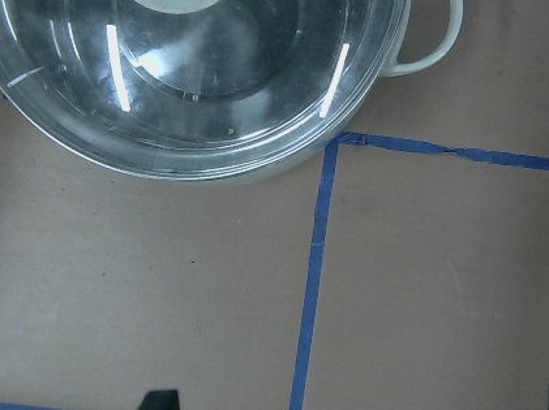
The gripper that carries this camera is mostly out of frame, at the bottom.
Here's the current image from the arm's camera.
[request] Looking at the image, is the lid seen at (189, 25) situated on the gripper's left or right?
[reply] left
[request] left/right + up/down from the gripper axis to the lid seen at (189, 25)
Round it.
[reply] 4 inches to the left / 5 inches up
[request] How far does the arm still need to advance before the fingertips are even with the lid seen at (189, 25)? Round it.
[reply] ~11 inches
